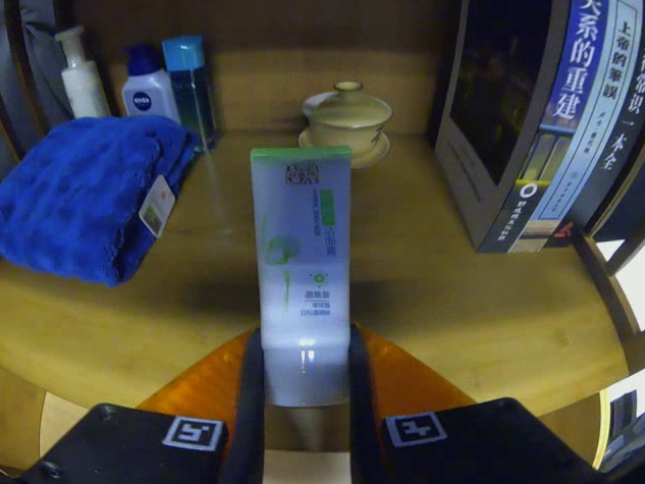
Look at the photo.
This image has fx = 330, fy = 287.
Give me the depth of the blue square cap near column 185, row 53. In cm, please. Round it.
27
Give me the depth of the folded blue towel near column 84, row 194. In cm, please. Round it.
21
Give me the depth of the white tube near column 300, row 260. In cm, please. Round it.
12
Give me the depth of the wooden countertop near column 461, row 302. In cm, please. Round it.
20
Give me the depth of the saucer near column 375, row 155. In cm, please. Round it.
31
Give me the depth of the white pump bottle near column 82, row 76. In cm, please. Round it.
29
